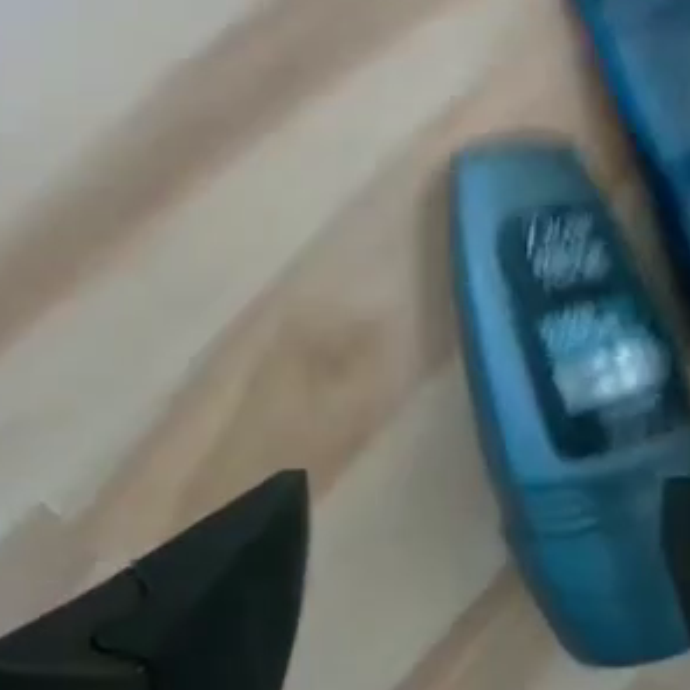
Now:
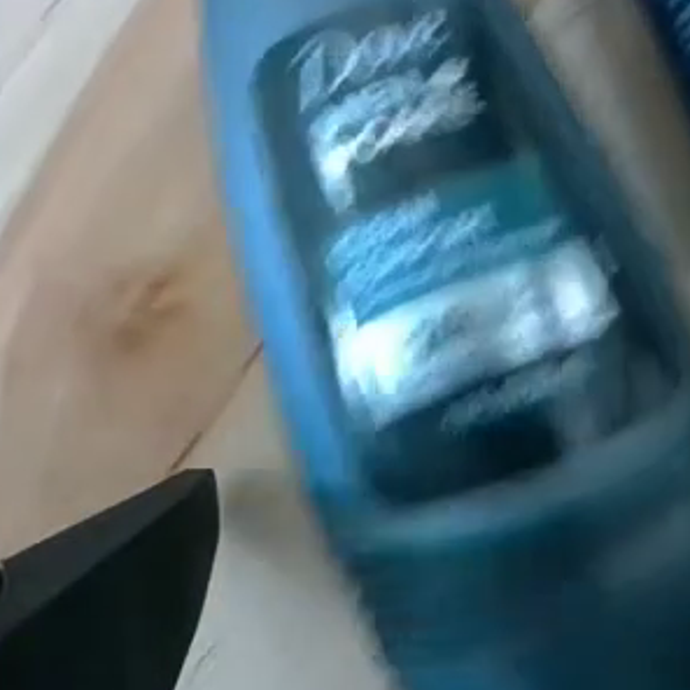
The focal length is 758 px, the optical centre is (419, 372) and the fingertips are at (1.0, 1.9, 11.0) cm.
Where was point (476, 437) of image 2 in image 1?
[614, 429]
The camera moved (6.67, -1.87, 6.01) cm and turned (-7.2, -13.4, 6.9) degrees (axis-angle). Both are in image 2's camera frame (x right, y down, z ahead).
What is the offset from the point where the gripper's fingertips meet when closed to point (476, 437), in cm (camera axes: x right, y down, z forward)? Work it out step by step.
Same point in image 1: (614, 429)
Lens distortion: small
Without the rotation = (614, 429) rotated by (7.2, 13.4, -6.9) degrees = (819, 297)
Shift in x = 819 - 476 = 343 px
Pixels from centre = 819 - 419 = 400 px
Depth = (focal length * move right - pixels from centre * move ahead) / shift = (758 * 6.67 - 400 * 6.01) / 343 = (5055.86 - 2404) / 343 = 2651.86 / 343 = 7.7 cm
Right of the camera = (x - centre x) * depth / focal length = (476 - 419) * 7.7 / 758 = 0.6 cm
Down from the camera = (y - centre y) * depth / focal length = (437 - 372) * 7.7 / 758 = 0.7 cm
From the fingertips = (right, down, depth) - fingertips = (0.6, 0.7, 7.7) - (1.0, 1.9, 11.0) = (-0.4, -1.2, -3.3) cm
Would the fingertips close on that exact spot? no
